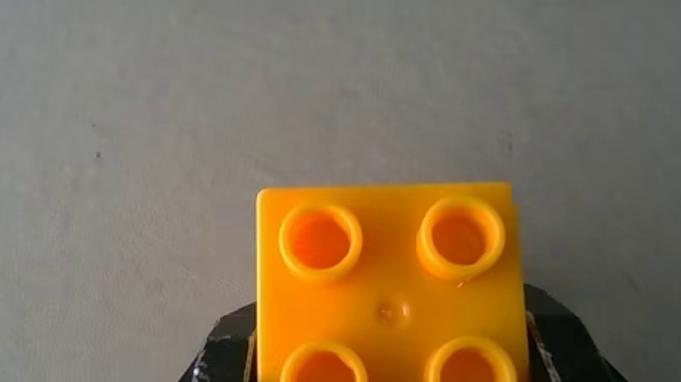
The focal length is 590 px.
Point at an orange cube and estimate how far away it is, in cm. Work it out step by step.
Pixel: (391, 336)
Edge pixels: (258, 320), (524, 315)
Span in the image = sqrt((524 - 258)^2 + (320 - 315)^2) = 266 px
Real span ≈ 3.3 cm
Depth = focal length * real span / span in the image = 590 * 3.3 / 266 = 7.3 cm
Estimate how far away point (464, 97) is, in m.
0.138
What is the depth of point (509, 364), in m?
0.068
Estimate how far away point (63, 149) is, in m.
0.140
